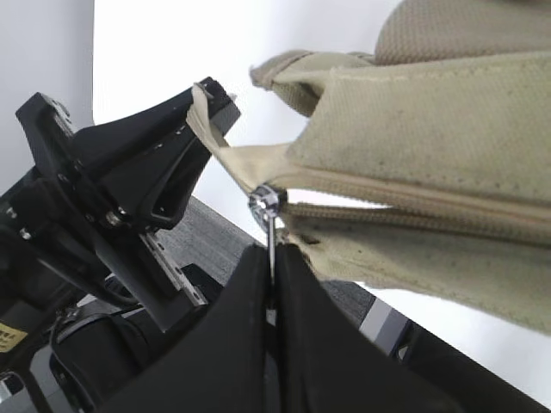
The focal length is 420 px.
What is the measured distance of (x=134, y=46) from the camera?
0.53 m

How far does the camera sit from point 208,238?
167.4cm

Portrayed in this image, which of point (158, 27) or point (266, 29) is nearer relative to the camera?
point (266, 29)

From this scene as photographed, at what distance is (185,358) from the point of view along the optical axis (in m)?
0.07

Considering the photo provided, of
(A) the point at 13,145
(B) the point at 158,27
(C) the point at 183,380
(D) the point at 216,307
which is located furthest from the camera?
(A) the point at 13,145

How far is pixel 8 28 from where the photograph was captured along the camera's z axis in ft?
1.84

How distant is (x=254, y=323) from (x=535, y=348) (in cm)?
31.7

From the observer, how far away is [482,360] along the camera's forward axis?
34.5cm

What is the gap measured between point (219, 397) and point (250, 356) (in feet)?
0.04

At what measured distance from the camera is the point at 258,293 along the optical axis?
0.09 meters

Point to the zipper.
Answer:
[405, 211]

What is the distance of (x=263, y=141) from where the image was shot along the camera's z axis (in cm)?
42.8

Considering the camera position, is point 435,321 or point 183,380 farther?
point 435,321

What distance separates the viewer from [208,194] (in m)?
0.52

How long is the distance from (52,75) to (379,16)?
0.52 meters

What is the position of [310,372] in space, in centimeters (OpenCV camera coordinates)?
(0.5, 2.7, 6.4)

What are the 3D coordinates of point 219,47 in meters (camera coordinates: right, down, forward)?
(-0.059, -0.146, 0.432)

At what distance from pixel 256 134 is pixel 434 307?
0.761ft
